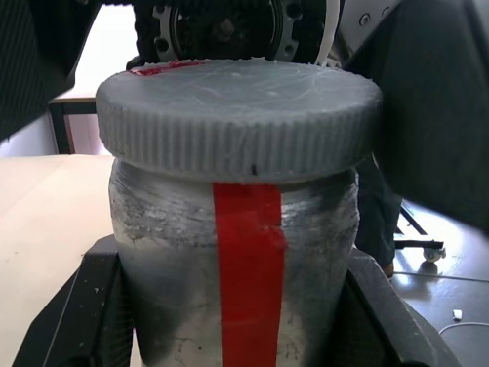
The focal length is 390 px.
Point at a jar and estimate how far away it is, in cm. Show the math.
Location: (250, 353)
Opposite edges: (119, 255), (348, 255)
Size in the image = 348 - 119 = 229 px
Actual size ~ 4.0 cm
Distance from the camera = focal length * actual size / size in the image = 390 * 4.0 / 229 = 6.8 cm
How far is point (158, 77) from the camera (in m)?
0.070
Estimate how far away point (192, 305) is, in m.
0.064
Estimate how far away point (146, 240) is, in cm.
6.3
